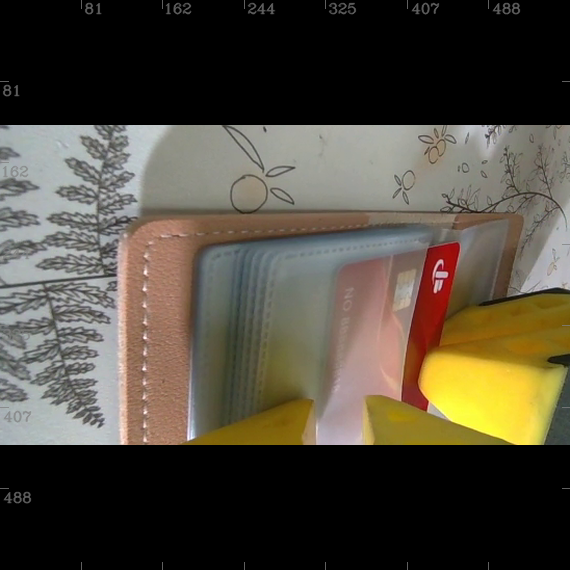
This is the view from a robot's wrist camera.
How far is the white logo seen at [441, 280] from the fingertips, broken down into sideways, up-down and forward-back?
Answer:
3 cm right; 2 cm up; 4 cm forward
